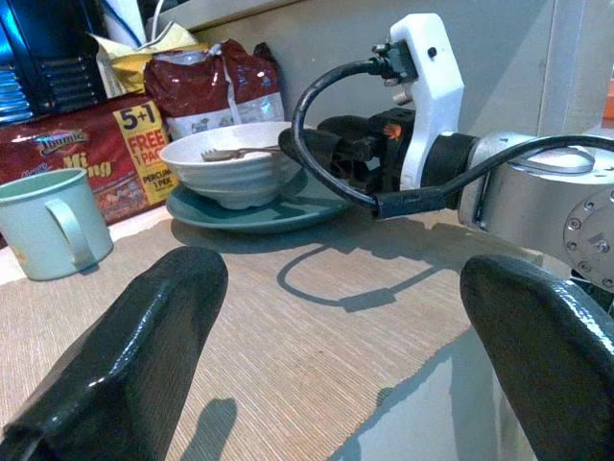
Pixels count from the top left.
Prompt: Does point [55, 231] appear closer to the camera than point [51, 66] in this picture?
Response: yes

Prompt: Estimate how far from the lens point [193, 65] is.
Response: 46.6 cm

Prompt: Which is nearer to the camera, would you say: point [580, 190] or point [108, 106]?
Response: point [580, 190]

